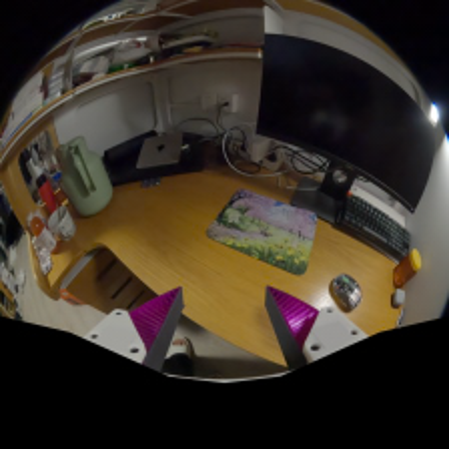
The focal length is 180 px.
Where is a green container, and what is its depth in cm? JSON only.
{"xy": [85, 173], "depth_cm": 34.1}
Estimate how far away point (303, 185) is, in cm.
57.5
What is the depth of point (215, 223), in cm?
46.7
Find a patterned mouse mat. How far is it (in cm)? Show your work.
Position in the image: (265, 227)
Edges: (219, 214), (312, 246)
Span in pixels = √((312 − 219)² + (246 − 214)²) = 98 px
Actual span ≈ 26.9 cm
Distance from the camera = focal length × actual span ÷ span in pixels = 180 × 26.9 ÷ 98 = 49.4 cm
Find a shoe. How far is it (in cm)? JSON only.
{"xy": [181, 349], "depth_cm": 77.5}
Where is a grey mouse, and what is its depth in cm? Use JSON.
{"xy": [345, 293], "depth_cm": 30.3}
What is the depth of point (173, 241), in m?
0.43
